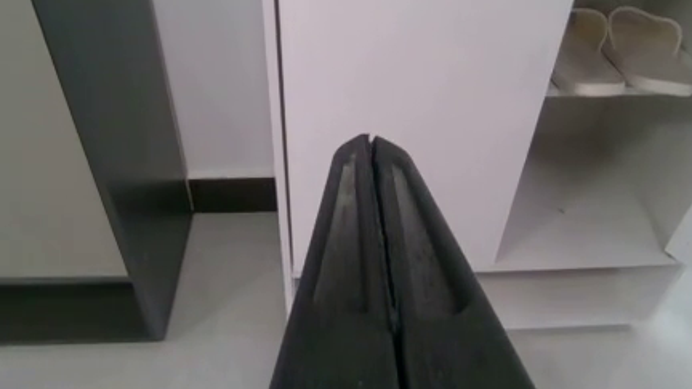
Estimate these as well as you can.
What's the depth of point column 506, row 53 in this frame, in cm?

43.1 cm

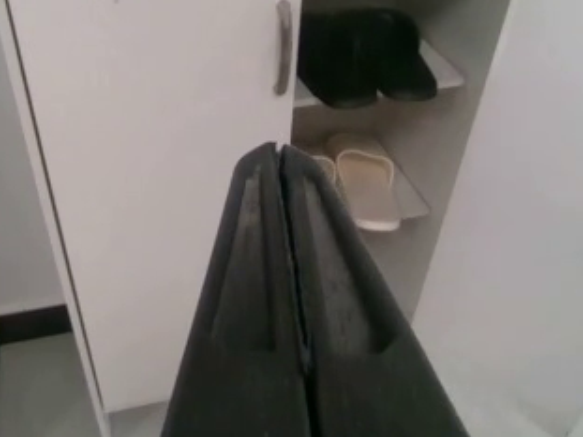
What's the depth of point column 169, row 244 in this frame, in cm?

63.1 cm

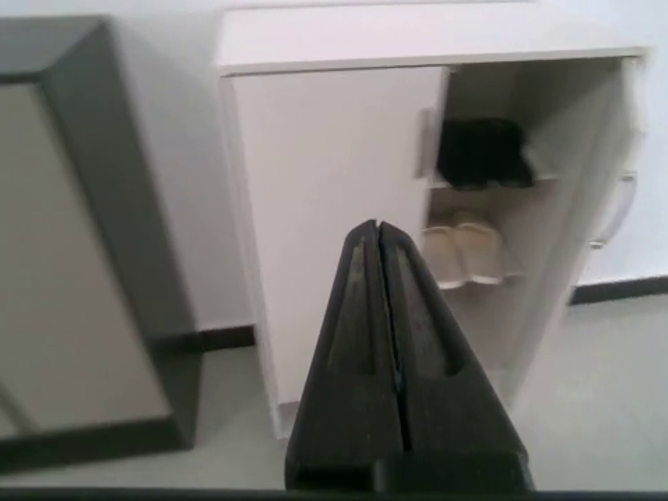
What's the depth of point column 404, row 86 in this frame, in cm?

49.3 cm

